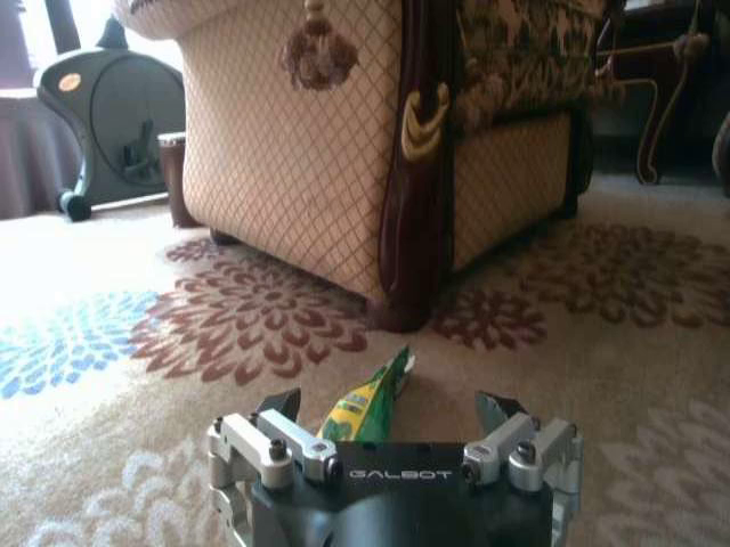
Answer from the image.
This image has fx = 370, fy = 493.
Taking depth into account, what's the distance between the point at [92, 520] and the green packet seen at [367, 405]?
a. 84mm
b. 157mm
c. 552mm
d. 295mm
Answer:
d
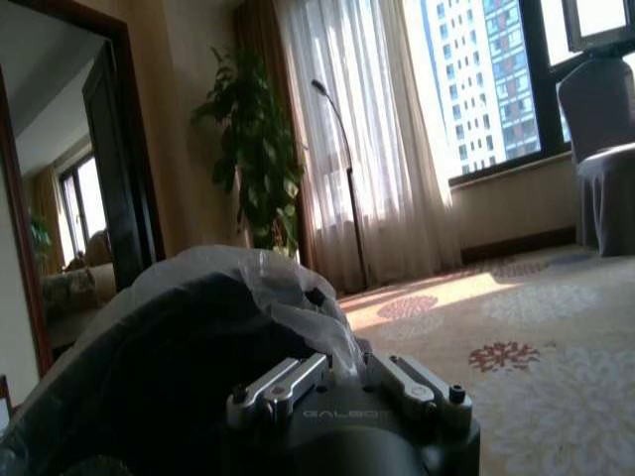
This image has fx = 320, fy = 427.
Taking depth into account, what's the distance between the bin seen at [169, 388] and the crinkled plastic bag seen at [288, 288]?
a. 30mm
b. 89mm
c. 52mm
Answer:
b
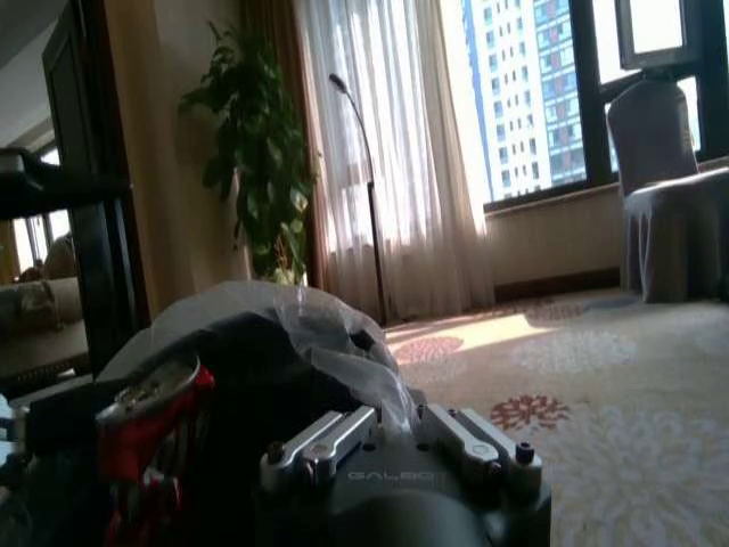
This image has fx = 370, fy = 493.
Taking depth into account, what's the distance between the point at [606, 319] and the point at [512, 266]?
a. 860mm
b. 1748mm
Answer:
a
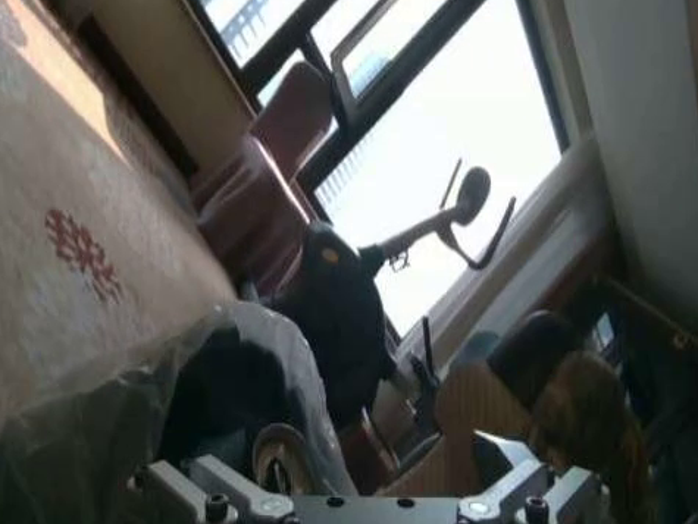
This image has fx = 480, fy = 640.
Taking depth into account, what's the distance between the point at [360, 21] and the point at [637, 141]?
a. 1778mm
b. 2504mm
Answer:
a
